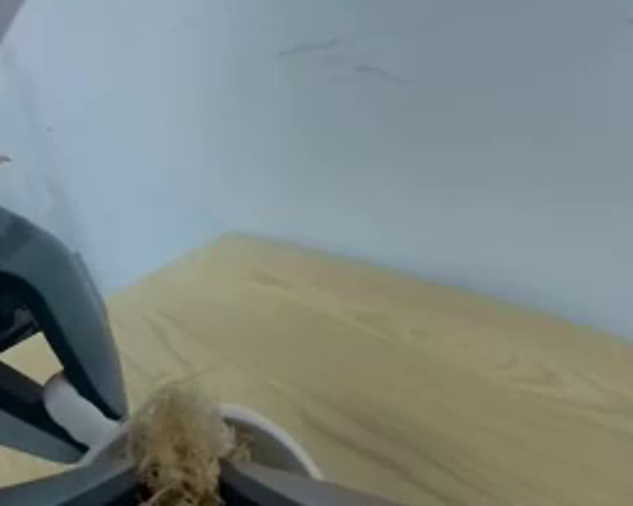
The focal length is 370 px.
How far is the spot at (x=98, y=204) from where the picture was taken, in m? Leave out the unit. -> 0.85
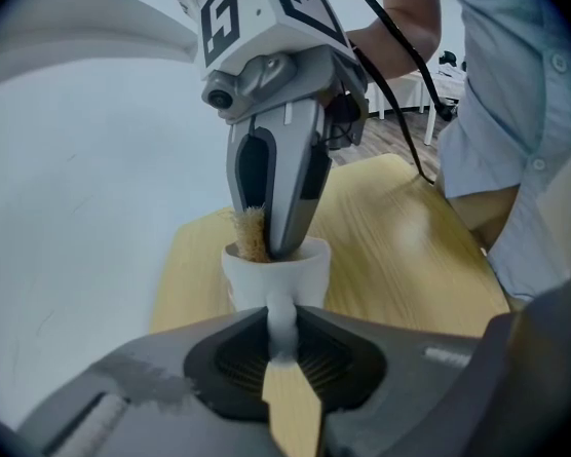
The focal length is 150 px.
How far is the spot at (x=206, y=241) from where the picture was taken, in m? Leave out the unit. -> 0.33
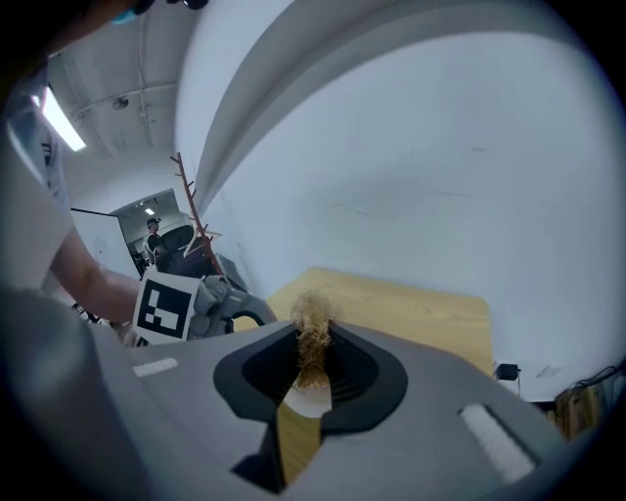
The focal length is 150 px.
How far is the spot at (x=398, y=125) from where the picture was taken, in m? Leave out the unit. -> 0.24
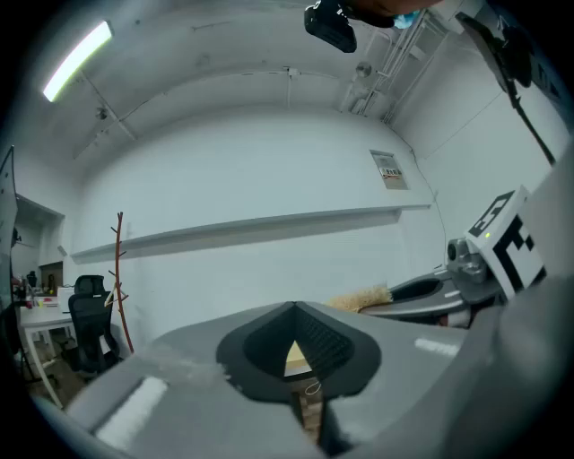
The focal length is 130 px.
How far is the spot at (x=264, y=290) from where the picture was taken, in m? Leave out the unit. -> 1.00
